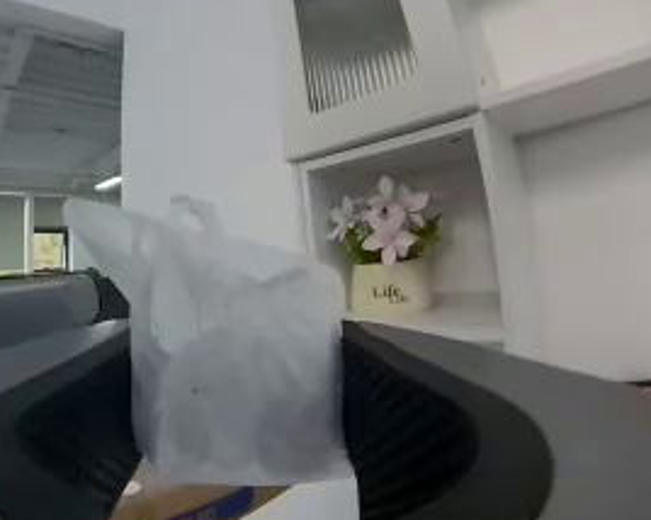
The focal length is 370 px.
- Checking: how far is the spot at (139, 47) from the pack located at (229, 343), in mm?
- 1830 millimeters or so.
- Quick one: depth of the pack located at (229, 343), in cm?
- It's 9.1 centimeters away.
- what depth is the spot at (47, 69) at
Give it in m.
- It's roughly 1.860 meters from the lens.
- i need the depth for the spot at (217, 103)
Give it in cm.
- Depth: 103.6 centimeters.
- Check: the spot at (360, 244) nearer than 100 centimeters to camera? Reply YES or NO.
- YES
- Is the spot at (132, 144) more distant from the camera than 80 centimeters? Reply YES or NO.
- YES
